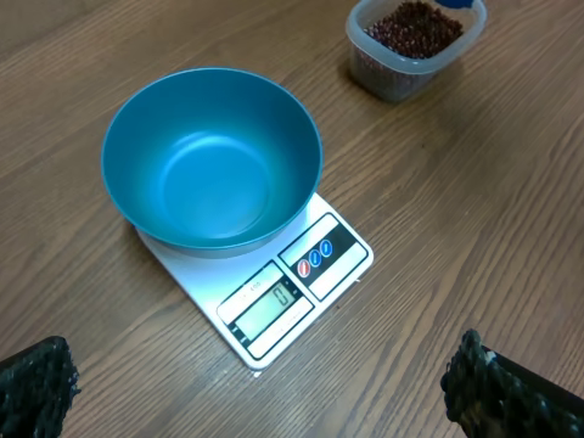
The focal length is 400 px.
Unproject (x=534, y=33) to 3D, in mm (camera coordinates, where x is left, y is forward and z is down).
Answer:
(-339, 569, -260)

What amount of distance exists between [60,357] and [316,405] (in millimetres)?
271

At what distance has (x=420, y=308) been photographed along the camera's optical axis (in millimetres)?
368

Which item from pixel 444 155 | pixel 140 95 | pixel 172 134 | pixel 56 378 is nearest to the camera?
pixel 56 378

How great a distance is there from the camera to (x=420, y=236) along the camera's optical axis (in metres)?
0.402

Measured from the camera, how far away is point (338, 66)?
0.500 metres

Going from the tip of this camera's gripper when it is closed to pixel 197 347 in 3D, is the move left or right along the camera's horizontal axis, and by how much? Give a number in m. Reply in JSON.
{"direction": "left", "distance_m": 0.073}

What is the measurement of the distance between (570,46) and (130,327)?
0.660 metres

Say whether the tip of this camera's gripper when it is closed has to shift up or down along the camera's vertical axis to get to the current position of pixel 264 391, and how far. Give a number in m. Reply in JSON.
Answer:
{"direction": "down", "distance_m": 0.106}

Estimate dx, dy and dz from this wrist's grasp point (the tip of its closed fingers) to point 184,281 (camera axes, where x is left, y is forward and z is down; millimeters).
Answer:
(85, 236, 19)

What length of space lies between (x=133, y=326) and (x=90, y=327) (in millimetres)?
36

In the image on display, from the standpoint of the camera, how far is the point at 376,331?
35.3cm

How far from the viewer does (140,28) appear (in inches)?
19.51

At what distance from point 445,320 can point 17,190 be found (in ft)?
1.411

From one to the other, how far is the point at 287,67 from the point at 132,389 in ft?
1.287

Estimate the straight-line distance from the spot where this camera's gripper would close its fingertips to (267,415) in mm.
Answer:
249

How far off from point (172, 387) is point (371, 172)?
0.938ft

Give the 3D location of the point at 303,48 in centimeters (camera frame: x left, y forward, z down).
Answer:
(-1.4, 50.9, -22.0)

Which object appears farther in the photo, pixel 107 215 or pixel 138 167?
pixel 107 215

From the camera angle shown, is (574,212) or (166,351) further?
(574,212)

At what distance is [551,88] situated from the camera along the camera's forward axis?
0.522 metres

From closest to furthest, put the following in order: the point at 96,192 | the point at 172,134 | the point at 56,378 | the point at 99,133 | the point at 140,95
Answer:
1. the point at 56,378
2. the point at 140,95
3. the point at 172,134
4. the point at 96,192
5. the point at 99,133

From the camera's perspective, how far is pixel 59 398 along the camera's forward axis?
8.7 centimetres

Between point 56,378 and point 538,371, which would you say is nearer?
point 56,378

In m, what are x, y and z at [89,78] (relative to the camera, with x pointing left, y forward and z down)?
(0.239, 0.450, -0.166)

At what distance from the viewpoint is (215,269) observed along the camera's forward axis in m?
0.339

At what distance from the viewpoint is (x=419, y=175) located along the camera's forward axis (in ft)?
1.430
